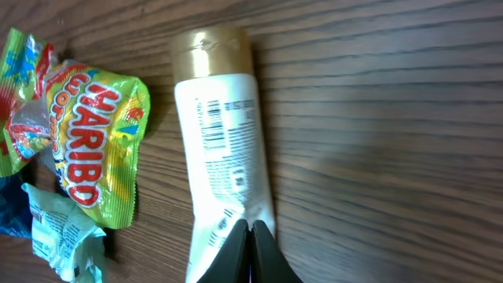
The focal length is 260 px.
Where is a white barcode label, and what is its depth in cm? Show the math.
Pixel: (214, 136)
Edge pixels: (208, 101), (215, 149)
Size in the image = sqrt((215 - 208)^2 + (149 - 101)^2) = 49 px
Real size: about 2.6 cm
Distance from the camera = focal length * real size / size in the image = 260 * 2.6 / 49 = 13.8 cm
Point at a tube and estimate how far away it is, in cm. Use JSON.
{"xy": [215, 87], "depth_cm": 13.4}
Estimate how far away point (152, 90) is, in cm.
21.1
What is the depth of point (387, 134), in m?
0.146
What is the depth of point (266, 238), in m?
0.076
